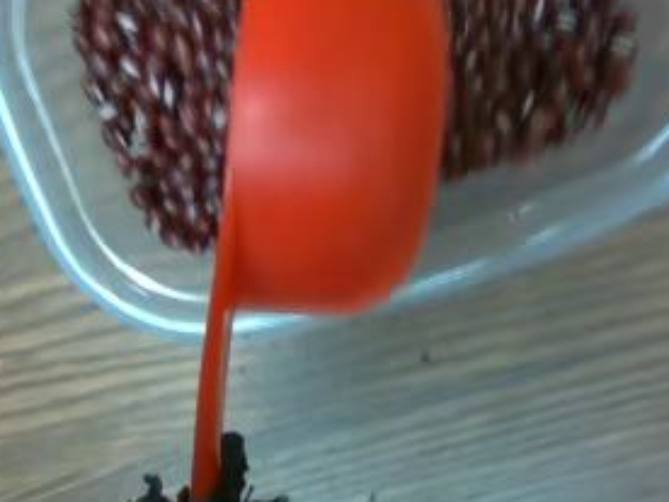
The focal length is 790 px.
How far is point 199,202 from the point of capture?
0.208 m

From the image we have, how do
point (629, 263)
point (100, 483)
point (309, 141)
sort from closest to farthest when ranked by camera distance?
point (309, 141)
point (629, 263)
point (100, 483)

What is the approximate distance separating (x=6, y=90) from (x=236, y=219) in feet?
0.261

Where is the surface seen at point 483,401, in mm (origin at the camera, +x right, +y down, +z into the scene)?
(47, 49, 262)

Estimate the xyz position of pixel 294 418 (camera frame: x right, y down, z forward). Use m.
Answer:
(-0.014, 0.056, 0.265)

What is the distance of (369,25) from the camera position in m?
0.126

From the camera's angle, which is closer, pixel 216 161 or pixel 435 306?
pixel 216 161

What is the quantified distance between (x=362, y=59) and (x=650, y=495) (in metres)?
0.204

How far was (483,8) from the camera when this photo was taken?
20.4 cm

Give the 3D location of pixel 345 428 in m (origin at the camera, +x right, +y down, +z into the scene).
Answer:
(0.003, 0.059, 0.266)

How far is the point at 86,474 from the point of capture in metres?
0.273

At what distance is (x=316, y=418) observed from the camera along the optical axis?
10.44 inches

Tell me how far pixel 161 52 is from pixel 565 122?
103 mm

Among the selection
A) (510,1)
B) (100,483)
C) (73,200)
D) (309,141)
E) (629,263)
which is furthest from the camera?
(100,483)

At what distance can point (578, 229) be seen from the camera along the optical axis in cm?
17.8

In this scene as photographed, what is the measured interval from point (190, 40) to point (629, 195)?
0.110 m

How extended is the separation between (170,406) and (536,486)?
12.4 centimetres

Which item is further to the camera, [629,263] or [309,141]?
[629,263]

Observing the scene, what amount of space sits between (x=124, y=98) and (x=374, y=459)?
146 millimetres

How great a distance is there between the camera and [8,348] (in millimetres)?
263

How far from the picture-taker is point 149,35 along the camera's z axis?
198 millimetres

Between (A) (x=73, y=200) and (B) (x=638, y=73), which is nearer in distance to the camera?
(A) (x=73, y=200)

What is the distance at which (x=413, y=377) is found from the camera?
10.27 inches
